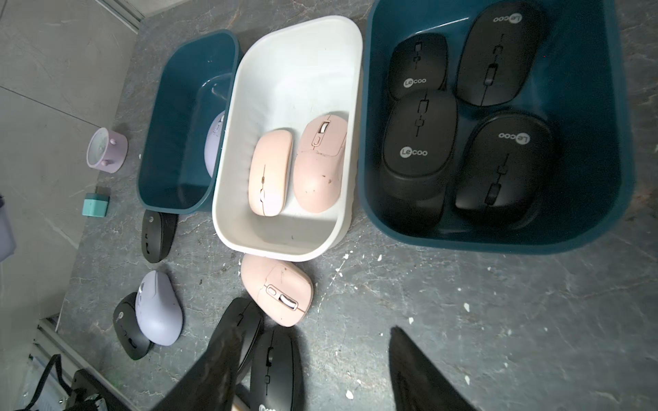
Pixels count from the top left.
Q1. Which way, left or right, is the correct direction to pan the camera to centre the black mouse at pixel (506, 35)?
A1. right

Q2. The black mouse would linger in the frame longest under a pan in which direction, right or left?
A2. right

